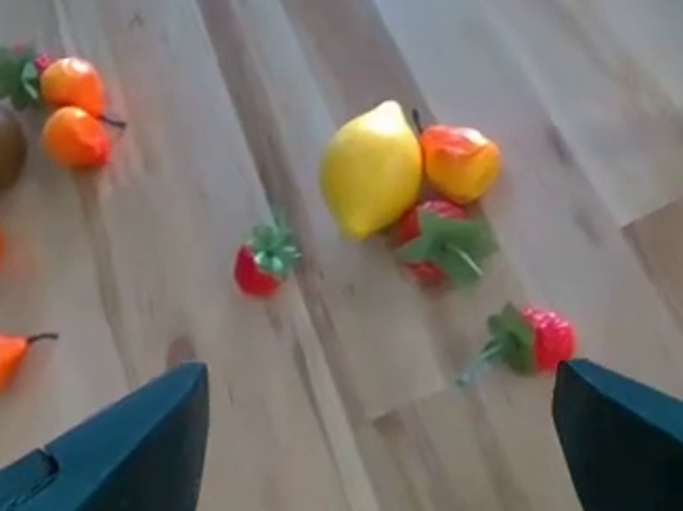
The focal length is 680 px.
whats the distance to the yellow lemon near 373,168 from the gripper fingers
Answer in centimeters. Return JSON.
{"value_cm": 17.5}
